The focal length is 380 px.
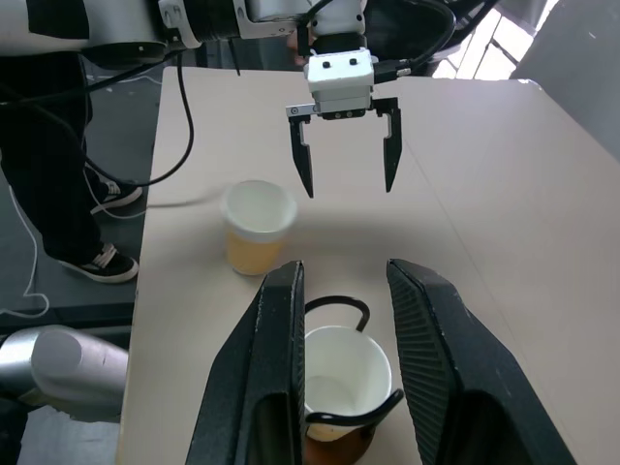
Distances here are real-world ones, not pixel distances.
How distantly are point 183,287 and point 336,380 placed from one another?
0.182 meters

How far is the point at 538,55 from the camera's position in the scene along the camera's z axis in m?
0.964

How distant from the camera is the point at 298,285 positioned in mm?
84

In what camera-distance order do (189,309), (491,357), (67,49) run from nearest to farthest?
1. (491,357)
2. (67,49)
3. (189,309)

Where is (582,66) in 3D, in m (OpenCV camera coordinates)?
(0.626, -0.375, 0.854)

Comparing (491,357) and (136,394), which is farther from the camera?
(136,394)

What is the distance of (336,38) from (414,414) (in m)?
0.292

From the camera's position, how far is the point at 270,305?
0.245ft

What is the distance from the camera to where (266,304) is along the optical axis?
7.5 cm

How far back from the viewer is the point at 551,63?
926mm

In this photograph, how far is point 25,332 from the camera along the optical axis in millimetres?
439

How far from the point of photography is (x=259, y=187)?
0.395m

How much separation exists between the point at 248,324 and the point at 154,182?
18.15 inches

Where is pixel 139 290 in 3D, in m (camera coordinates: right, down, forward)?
(-0.170, 0.059, 0.390)

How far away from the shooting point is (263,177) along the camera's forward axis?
52.1 cm

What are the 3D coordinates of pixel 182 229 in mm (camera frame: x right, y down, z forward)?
(-144, -4, 449)

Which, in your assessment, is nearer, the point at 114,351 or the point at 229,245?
the point at 229,245

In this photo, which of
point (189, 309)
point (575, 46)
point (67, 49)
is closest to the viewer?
point (67, 49)

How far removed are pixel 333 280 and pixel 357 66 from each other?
9.16 inches

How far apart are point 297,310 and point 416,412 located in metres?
0.033

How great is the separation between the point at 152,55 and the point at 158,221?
201mm

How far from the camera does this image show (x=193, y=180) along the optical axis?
1.647 ft
